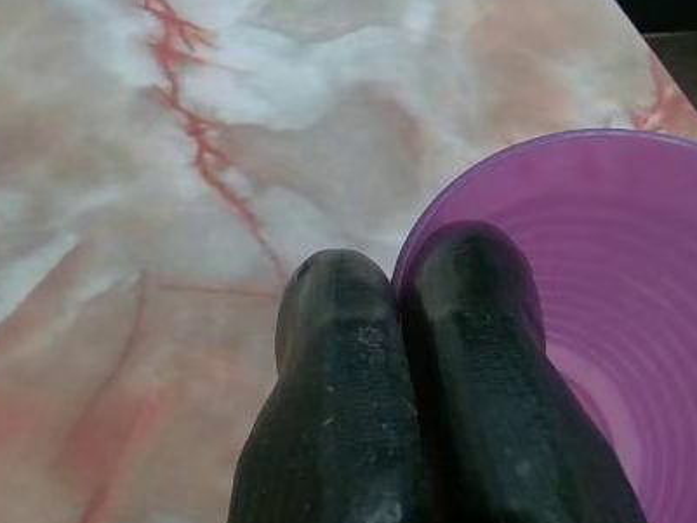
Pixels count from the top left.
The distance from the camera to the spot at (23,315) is 185 millimeters.
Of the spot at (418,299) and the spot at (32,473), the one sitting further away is the spot at (32,473).
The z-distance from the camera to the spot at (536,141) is 116 millimeters.
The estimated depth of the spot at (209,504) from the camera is 161 millimeters.
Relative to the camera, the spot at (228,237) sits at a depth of 205 millimeters.
